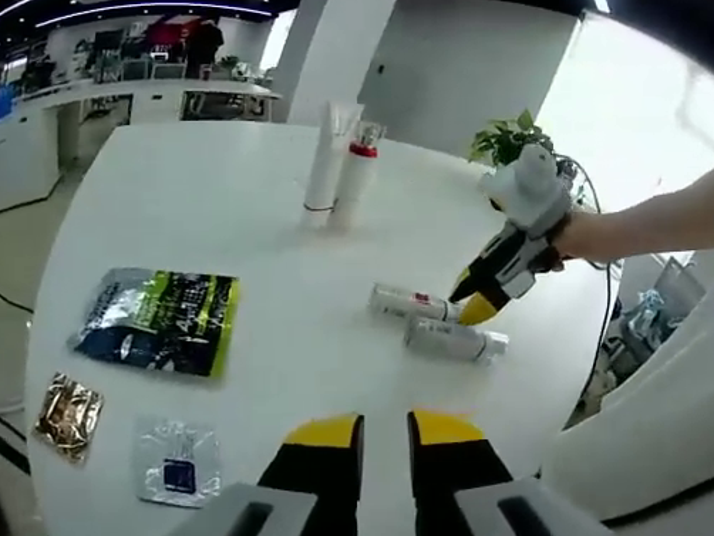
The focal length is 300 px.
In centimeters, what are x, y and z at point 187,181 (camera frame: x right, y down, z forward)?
(-30.3, -15.3, 45.5)

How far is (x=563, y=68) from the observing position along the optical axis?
1683 mm

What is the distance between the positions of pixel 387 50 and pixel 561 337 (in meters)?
3.763

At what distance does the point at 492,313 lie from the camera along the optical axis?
11.32 inches

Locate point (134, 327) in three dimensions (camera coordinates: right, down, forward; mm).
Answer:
(-198, 50, 208)

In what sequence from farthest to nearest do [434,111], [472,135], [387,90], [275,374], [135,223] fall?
[387,90] > [434,111] > [472,135] > [135,223] > [275,374]

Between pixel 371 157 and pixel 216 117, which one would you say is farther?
pixel 216 117

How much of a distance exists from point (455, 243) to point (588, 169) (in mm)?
2214

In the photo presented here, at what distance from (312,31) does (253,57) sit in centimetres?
332.3

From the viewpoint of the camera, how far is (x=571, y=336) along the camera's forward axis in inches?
15.47

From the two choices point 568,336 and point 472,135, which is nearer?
point 568,336

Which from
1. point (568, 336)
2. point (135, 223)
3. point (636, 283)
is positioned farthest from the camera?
point (636, 283)

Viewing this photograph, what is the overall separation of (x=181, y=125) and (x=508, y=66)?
2.714 meters

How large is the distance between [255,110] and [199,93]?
127.1 cm

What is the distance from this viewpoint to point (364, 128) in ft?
1.272

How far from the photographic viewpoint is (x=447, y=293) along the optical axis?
1.286 ft

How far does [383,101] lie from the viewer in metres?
3.155

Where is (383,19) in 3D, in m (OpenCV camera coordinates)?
(0.190, -2.415, 2.161)

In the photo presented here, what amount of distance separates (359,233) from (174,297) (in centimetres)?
28.6

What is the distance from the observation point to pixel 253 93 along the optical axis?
6.734ft

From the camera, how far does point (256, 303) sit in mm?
283

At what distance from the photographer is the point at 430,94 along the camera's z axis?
2.704 metres

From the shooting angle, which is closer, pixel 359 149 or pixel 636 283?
pixel 359 149
